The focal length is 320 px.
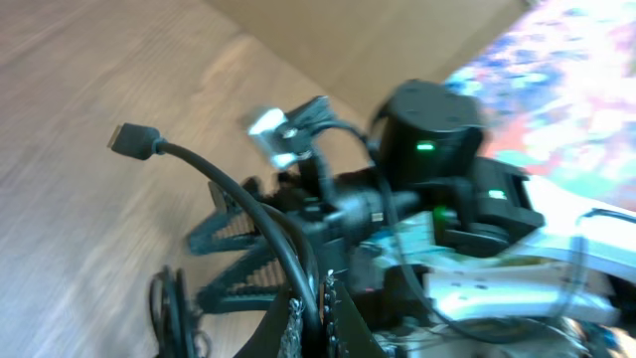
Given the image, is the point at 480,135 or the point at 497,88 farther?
the point at 497,88

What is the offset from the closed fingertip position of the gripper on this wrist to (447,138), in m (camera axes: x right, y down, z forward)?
(0.087, -0.061, 0.119)

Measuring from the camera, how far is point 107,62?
1.656 feet

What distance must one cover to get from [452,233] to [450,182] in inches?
1.62

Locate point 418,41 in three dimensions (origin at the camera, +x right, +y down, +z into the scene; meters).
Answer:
(0.234, -0.325, 0.754)

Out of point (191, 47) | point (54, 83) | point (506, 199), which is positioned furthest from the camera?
point (191, 47)

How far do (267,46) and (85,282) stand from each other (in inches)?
25.26

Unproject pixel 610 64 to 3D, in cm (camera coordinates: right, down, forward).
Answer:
(69.1, -27.4, 75.8)

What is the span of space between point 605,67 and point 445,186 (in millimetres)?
821

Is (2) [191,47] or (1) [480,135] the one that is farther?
(2) [191,47]

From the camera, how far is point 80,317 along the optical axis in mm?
338

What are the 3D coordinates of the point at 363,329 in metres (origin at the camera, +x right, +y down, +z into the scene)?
(0.009, 0.030, 0.065)

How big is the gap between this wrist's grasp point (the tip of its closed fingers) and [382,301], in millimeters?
400

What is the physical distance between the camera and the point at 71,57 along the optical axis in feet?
1.548

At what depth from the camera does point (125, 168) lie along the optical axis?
44.2 cm

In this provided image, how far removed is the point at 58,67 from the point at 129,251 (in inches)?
11.32

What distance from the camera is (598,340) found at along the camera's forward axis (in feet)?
3.778

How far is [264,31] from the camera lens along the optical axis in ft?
2.524

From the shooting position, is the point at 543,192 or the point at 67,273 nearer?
the point at 543,192

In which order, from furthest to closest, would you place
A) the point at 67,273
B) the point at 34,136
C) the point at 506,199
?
the point at 34,136 → the point at 67,273 → the point at 506,199

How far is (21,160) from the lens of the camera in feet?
1.223

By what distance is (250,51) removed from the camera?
0.747 m

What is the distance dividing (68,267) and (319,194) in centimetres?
31.2

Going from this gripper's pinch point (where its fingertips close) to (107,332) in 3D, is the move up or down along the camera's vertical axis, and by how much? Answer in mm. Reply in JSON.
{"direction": "down", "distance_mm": 132}

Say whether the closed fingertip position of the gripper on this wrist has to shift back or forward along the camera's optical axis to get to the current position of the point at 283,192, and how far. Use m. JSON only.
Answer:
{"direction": "forward", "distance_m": 0.155}

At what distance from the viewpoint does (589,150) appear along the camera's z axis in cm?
95.4

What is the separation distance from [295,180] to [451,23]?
0.656 metres
